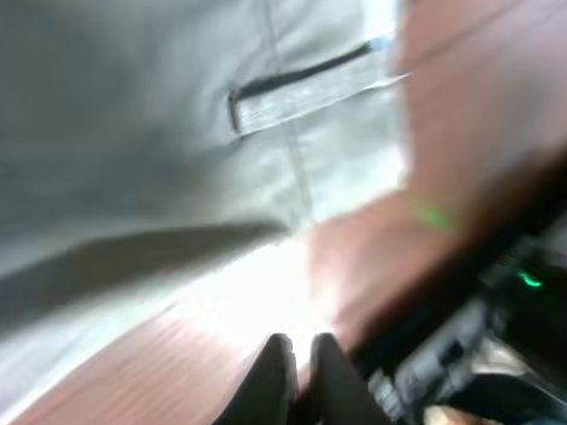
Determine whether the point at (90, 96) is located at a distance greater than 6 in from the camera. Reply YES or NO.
NO
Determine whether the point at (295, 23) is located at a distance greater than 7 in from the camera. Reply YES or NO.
NO
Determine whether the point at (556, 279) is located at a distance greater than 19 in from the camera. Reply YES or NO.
NO
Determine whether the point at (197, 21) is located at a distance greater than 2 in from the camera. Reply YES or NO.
YES
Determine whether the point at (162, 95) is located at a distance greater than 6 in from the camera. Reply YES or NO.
NO
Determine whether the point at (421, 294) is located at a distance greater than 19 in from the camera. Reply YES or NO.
NO
